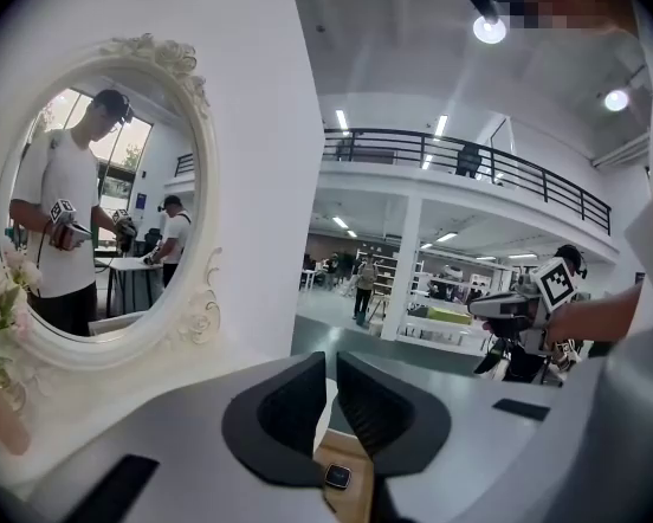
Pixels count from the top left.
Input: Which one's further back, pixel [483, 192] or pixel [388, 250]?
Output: That's pixel [388, 250].
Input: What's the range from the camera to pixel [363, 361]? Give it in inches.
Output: I'd say 3.4 inches.
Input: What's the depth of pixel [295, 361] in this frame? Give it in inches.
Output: Its depth is about 3.5 inches.
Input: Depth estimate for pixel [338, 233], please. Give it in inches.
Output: It's roughly 190.7 inches from the lens.
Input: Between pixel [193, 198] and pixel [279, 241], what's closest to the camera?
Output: The closer one is pixel [193, 198].
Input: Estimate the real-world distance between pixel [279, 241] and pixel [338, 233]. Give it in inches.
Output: approx 161.0 inches
